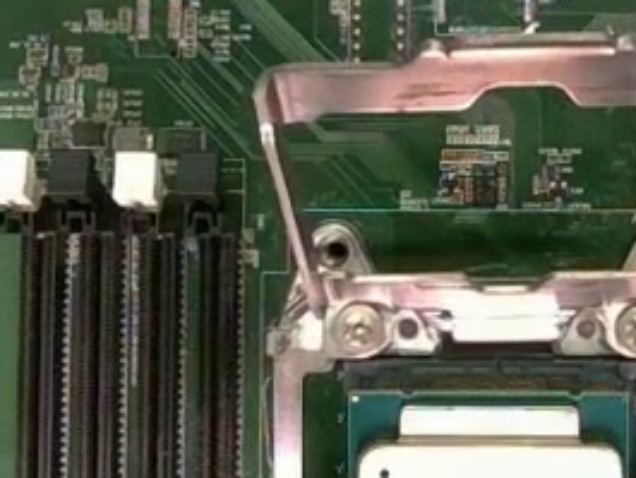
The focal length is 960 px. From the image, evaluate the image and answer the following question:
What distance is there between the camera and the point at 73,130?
0.557 ft

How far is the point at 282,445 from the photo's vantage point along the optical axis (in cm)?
16.7

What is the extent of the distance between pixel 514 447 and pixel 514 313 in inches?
0.84

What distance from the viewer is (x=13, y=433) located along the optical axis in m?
0.172

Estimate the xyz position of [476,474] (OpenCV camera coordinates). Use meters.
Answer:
(0.025, 0.036, 0.152)

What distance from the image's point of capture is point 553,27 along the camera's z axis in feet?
0.528

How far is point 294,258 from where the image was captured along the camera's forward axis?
0.166 m

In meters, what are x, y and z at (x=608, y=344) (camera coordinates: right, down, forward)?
(0.048, 0.017, 0.156)

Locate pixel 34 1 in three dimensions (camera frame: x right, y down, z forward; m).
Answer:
(-0.050, -0.042, 0.170)

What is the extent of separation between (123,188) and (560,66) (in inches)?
2.95

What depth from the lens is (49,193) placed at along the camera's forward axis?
0.154 metres

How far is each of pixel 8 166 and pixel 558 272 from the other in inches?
3.57

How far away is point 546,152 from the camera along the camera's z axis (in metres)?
0.160

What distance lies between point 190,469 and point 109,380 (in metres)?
0.020

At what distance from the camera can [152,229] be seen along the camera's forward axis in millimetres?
162

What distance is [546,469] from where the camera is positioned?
150 mm

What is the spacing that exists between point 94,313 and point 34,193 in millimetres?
24

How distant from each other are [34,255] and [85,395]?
0.082 ft
